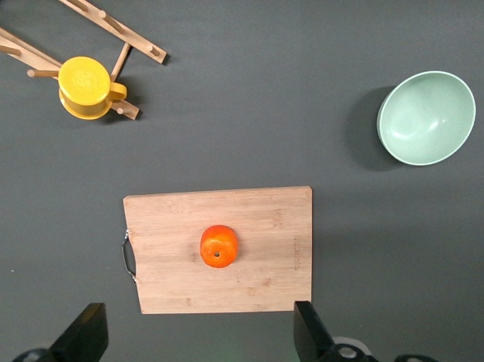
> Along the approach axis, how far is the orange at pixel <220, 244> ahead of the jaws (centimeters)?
approx. 35.4 centimeters
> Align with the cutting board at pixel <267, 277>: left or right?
right
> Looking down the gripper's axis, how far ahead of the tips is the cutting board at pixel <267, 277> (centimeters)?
approx. 41.9 centimeters
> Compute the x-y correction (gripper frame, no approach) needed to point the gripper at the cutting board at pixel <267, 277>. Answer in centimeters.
right by 9.4 centimeters, down by 11.4 centimeters
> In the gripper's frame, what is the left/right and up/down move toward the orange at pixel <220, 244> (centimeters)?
right by 0.8 centimeters, down by 3.8 centimeters
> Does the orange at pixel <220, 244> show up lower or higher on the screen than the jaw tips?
higher
